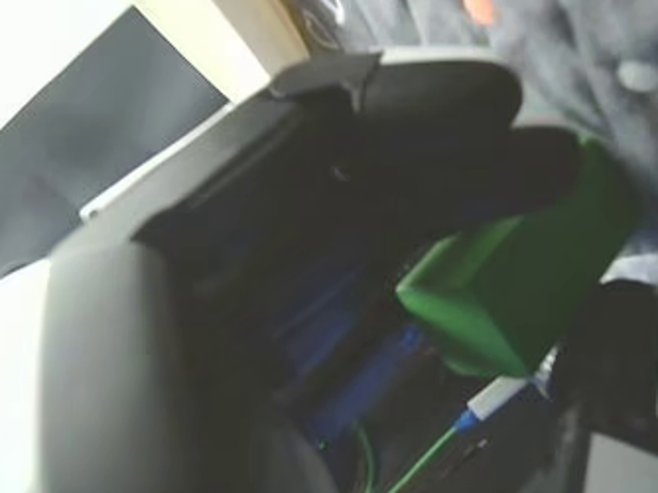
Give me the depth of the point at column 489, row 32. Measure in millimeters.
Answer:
About 172 millimeters.
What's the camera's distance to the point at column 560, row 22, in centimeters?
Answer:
About 14.4 centimeters.
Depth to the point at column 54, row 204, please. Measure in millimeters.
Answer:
About 944 millimeters.
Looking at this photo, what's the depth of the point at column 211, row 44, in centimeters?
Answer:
About 42.3 centimeters.
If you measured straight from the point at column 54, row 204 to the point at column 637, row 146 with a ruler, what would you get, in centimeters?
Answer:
About 90.5 centimeters.
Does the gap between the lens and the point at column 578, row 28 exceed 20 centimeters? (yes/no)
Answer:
No.
